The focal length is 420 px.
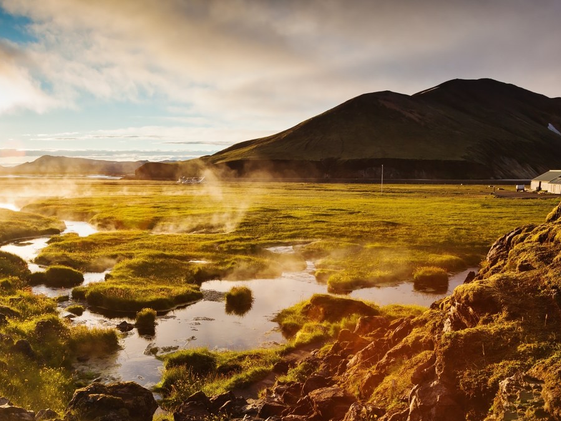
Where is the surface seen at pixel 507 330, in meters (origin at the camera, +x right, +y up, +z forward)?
(6.23, -3.33, 12.30)

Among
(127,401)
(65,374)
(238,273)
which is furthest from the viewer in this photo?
(238,273)

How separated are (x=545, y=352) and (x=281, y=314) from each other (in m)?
21.4

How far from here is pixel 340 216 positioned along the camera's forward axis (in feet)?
259

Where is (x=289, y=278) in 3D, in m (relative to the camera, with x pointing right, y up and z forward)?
(0.78, -6.88, 42.54)

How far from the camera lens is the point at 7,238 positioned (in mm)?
57776

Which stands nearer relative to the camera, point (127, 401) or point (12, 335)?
point (127, 401)

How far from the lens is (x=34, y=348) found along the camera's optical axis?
72.0ft

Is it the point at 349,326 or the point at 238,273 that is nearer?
the point at 349,326

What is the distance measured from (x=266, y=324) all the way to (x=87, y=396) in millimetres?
16273

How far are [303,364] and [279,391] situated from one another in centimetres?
278

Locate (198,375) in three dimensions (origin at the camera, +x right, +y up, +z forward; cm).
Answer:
(-429, -857, 2124)

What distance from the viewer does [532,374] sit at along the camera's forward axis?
35.0 feet

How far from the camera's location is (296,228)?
66.4 meters

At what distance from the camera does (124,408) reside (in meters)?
15.2

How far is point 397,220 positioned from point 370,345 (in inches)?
2276

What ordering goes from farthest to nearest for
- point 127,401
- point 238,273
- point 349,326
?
point 238,273 > point 349,326 > point 127,401

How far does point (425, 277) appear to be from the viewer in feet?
136

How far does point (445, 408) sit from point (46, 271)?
38.3m

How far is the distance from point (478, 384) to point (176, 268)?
3515 centimetres

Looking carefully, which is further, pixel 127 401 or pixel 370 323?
pixel 370 323

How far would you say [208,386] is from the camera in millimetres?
19963

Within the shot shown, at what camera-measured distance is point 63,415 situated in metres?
14.7
